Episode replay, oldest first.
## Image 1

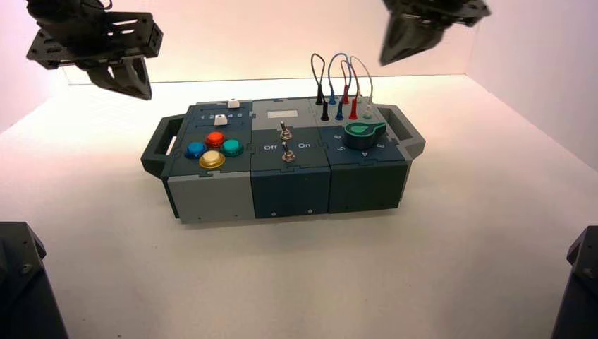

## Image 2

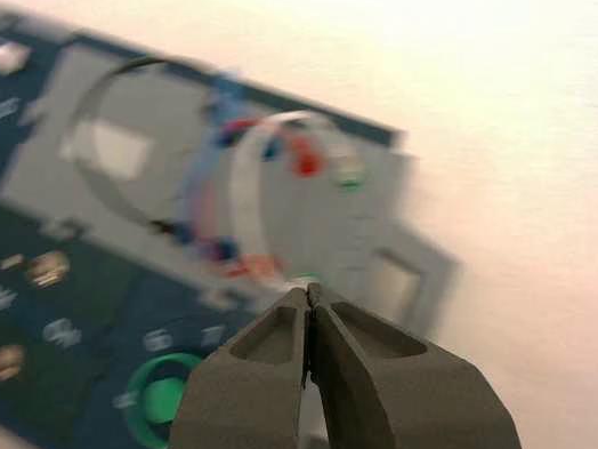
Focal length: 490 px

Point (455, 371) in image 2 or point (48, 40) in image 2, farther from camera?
point (48, 40) in image 2
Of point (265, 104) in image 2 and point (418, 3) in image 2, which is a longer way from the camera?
point (418, 3) in image 2
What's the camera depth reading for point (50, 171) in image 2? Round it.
around 26 cm
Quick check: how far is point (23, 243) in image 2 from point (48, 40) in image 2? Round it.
around 12 cm
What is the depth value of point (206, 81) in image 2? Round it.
around 26 cm
